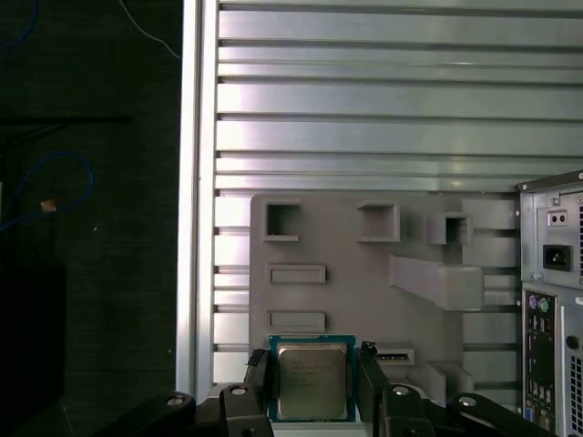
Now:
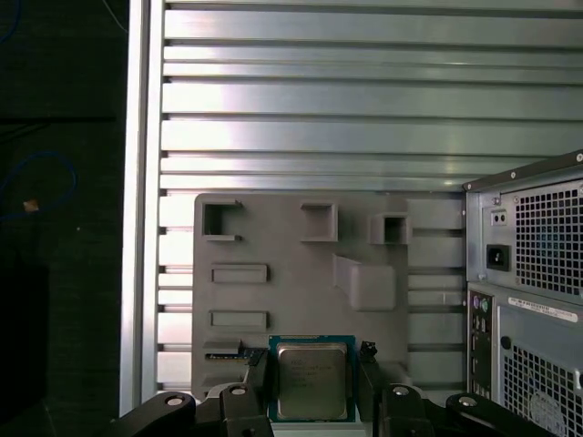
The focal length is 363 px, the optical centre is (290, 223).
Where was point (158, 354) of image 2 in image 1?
[214, 354]
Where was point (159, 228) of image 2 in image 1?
[214, 229]
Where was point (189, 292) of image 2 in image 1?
[244, 293]
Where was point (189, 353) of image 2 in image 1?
[243, 353]
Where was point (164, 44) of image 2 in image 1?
[218, 44]
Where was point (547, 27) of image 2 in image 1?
out of view
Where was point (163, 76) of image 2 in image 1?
[217, 76]
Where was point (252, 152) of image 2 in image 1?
[306, 152]
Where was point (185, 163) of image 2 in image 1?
[239, 163]
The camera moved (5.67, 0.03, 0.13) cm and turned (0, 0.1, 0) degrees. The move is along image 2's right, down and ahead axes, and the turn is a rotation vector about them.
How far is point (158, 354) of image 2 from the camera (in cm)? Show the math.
Same point in image 1: (214, 354)
Lens distortion: small
Corrected for the turn = (214, 354) rotated by (0, -0.1, 0) degrees = (213, 354)
Parallax in x = 213 - 158 = 55 px
Pixels from centre = 213 - 290 = -77 px
Depth = (focal length · move right - pixels from centre · move ahead) / parallax = (363 · 5.67 - (-77) · 0.13) / 55 = (2058.21 - (-10.01)) / 55 = 2068.22 / 55 = 37.6 cm
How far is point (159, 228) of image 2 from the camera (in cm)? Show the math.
Same point in image 1: (214, 229)
Lens distortion: small
Corrected for the turn = (214, 229) rotated by (0, -0.1, 0) degrees = (213, 229)
Parallax in x = 213 - 159 = 54 px
Pixels from centre = 213 - 290 = -77 px
Depth = (focal length · move right - pixels from centre · move ahead) / parallax = (363 · 5.67 - (-77) · 0.13) / 54 = (2058.21 - (-10.01)) / 54 = 2068.22 / 54 = 38.3 cm
